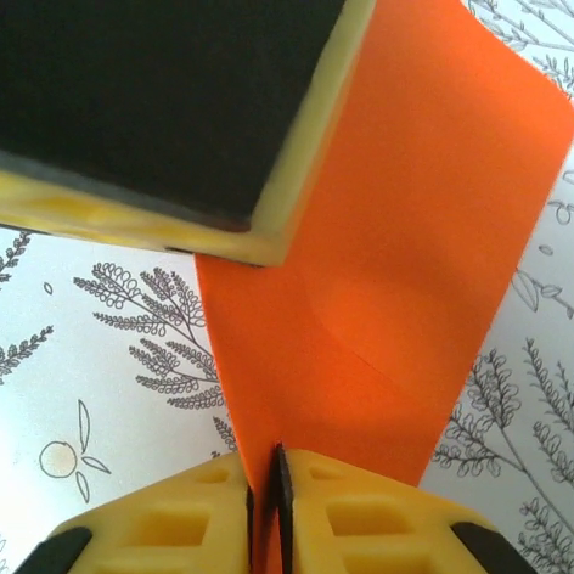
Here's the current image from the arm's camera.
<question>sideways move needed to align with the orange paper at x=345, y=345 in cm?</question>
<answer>right 1.9</answer>
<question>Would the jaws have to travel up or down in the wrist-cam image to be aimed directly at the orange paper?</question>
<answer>up</answer>
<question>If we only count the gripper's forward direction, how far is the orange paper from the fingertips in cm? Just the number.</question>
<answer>2.9</answer>
